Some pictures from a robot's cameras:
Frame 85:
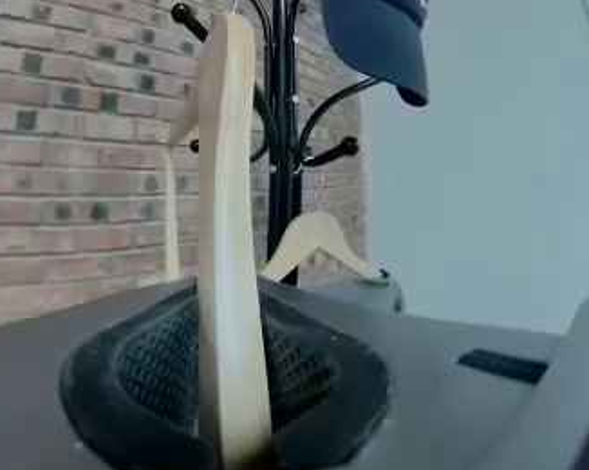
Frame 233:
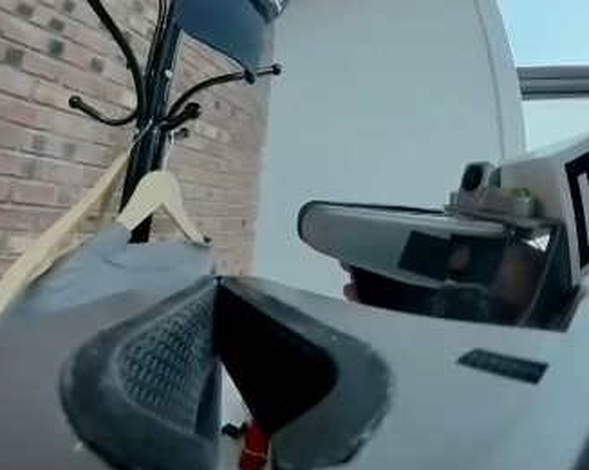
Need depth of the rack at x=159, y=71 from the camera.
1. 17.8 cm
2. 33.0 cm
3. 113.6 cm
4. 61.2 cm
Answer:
2.
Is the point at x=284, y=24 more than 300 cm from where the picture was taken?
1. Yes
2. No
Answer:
2.
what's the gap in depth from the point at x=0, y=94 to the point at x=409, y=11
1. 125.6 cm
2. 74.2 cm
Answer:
2.
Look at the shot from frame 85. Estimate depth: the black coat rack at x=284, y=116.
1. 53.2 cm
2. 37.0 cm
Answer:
2.
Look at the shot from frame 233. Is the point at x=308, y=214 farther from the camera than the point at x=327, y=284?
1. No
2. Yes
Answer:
1.
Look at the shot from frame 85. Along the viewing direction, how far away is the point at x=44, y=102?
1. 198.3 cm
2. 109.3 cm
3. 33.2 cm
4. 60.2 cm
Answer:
3.
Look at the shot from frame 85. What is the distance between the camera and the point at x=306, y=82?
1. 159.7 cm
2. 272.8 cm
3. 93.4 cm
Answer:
3.
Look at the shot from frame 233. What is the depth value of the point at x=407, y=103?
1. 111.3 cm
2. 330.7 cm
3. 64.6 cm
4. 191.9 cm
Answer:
1.
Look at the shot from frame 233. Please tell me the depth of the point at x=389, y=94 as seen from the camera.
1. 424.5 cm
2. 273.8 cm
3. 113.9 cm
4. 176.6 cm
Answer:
3.
